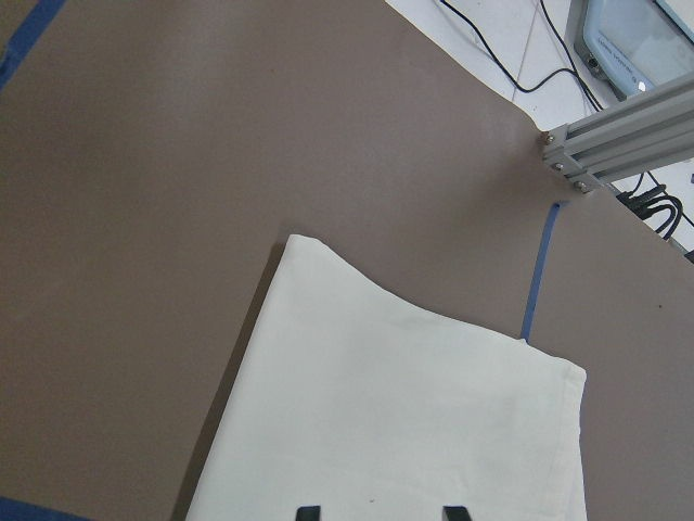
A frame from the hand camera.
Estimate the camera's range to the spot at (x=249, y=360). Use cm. 29.8 cm
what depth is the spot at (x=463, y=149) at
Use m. 0.418 m
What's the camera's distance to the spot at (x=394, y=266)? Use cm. 36.5 cm
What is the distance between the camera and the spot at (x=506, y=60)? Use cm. 63.0 cm
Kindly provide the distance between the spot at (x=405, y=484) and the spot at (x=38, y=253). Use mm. 263 mm
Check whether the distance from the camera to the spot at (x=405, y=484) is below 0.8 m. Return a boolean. True
